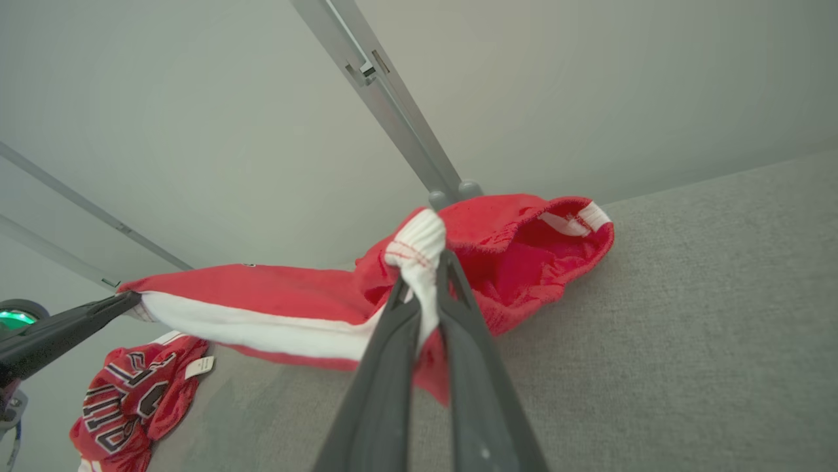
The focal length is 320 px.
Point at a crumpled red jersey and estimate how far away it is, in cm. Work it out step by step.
Position in the image: (131, 400)
Endpoints: (95, 376), (177, 425)
Size in the image = √((177 − 95)² + (425 − 376)²) = 96 px
Actual size ≈ 10.6 cm
Distance = focal length × actual size / size in the image = 320 × 10.6 / 96 = 35.3 cm
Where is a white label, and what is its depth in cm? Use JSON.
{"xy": [200, 366], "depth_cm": 39.9}
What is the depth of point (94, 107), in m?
0.64
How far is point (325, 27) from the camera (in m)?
0.44
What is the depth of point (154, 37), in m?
0.50
